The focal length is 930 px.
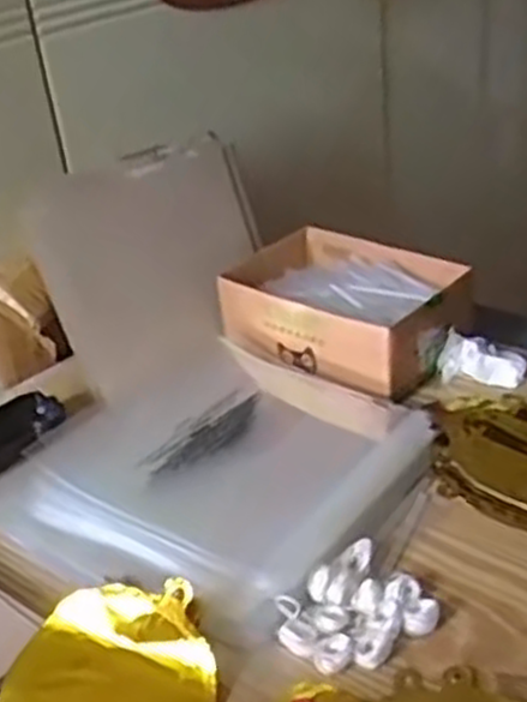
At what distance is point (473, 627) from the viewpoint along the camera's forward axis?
51.6 centimetres

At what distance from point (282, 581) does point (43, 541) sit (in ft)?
0.559

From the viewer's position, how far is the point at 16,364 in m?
0.806

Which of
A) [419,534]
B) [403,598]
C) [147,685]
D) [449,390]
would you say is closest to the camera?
[147,685]

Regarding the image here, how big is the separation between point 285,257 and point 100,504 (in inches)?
12.94

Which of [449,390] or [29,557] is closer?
[29,557]

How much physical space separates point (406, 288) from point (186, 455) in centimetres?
24.3

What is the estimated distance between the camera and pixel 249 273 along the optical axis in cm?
83.8

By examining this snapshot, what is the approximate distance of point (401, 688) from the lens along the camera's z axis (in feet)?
1.603

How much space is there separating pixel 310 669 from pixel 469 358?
32.7cm

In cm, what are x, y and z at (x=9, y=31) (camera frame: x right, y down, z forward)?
(-19.8, -24.9, 75.0)

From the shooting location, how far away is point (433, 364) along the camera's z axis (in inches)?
29.71

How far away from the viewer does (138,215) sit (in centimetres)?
78.8

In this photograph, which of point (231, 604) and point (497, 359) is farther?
point (497, 359)

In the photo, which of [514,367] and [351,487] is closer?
[351,487]

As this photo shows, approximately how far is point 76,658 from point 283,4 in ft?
2.553

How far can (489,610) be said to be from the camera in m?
0.531

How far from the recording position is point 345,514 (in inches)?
23.96

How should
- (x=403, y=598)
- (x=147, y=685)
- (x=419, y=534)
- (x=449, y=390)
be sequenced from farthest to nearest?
(x=449, y=390)
(x=419, y=534)
(x=403, y=598)
(x=147, y=685)

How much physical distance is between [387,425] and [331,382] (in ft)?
0.256

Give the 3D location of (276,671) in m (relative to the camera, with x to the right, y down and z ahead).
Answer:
(0.007, 0.179, 0.509)

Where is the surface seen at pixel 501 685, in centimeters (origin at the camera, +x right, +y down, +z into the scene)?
(12.7, 17.8, 48.1)

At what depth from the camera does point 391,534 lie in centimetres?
59.8
